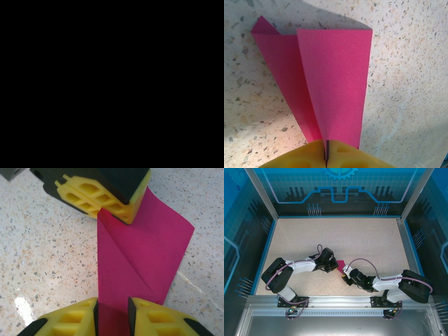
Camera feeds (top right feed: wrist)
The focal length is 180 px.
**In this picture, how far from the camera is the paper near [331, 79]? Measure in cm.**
About 11.5 centimetres

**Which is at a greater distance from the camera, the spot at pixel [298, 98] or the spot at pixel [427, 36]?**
The spot at pixel [427, 36]

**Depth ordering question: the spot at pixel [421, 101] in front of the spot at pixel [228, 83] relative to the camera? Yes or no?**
No

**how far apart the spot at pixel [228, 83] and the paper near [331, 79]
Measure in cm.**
About 5.8 centimetres

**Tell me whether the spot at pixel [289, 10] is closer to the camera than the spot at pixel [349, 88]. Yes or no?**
Yes

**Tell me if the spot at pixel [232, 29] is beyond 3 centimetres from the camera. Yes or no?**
Yes

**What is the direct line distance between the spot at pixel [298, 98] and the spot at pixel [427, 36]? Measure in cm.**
About 15.2 centimetres

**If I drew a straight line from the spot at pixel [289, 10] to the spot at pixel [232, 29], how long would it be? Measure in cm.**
About 2.8 centimetres

